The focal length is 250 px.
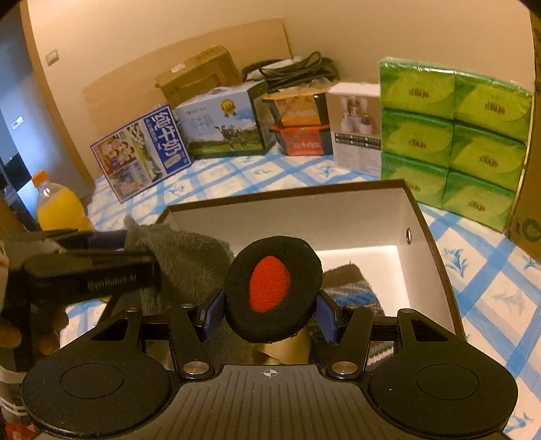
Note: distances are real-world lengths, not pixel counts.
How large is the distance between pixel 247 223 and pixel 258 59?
1496mm

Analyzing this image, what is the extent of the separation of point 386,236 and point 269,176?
344 mm

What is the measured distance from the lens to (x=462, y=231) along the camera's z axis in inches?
12.95

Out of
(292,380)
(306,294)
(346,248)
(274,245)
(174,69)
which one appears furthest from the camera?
(174,69)

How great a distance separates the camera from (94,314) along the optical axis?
38.6 cm

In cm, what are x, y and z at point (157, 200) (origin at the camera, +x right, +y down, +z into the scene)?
(-31.6, -9.4, 66.1)

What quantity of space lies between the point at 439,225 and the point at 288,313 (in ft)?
1.197

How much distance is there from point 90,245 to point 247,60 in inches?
62.65

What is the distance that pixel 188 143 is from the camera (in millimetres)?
774

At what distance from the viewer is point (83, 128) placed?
1.146 metres

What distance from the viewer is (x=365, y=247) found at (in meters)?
0.359

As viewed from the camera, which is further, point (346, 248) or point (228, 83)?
point (228, 83)

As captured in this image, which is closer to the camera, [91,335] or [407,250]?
[91,335]

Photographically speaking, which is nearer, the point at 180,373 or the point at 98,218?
the point at 180,373

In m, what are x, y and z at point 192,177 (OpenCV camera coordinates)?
(-0.226, -0.169, 0.712)

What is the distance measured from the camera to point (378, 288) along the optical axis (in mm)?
309

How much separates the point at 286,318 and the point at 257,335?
1.7 cm

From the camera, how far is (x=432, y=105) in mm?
295

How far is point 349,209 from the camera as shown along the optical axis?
1.041 ft

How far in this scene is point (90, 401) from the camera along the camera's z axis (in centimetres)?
3.6

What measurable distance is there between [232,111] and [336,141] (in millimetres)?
315

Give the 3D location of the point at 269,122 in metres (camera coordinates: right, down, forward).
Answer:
(0.002, -0.327, 0.693)

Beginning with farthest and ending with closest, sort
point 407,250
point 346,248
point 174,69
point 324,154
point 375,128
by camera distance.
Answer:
1. point 174,69
2. point 324,154
3. point 375,128
4. point 346,248
5. point 407,250
